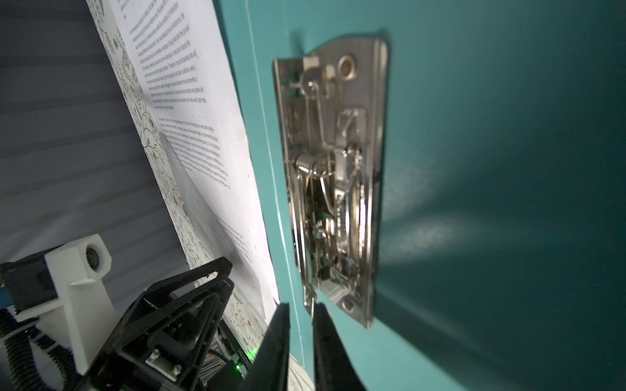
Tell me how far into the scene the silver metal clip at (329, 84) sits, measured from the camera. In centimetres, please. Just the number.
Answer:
6.5
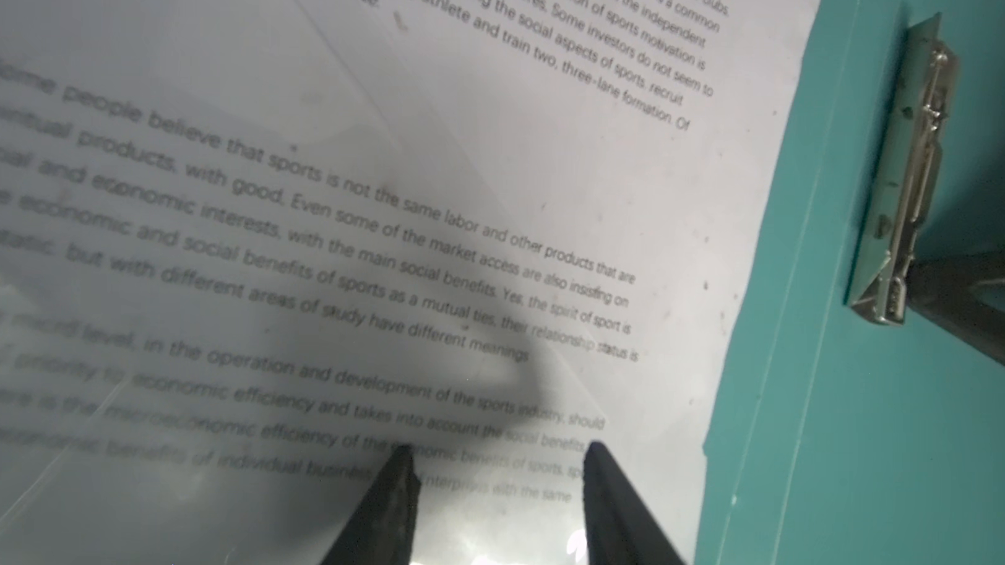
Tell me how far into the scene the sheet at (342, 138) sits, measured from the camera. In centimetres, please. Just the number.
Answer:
8.9
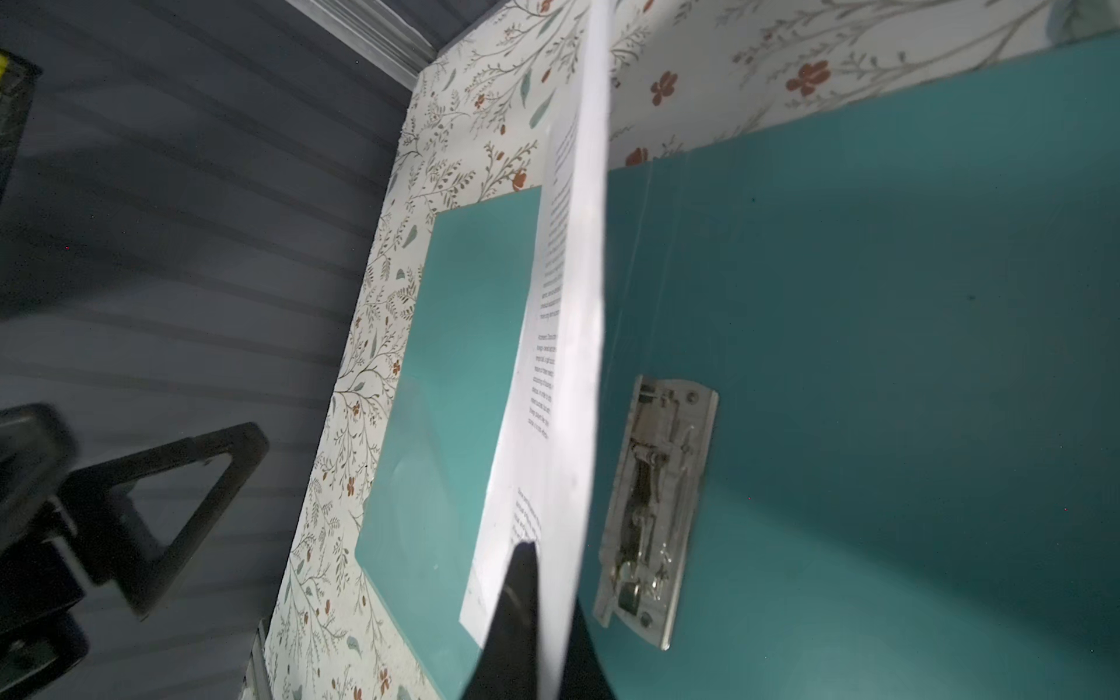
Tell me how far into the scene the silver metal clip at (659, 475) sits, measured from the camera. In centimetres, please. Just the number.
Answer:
16.8
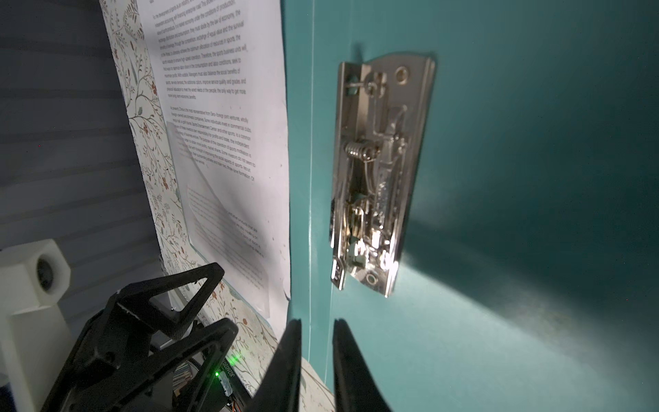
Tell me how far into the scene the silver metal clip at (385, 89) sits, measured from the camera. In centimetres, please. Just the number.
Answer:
8.8
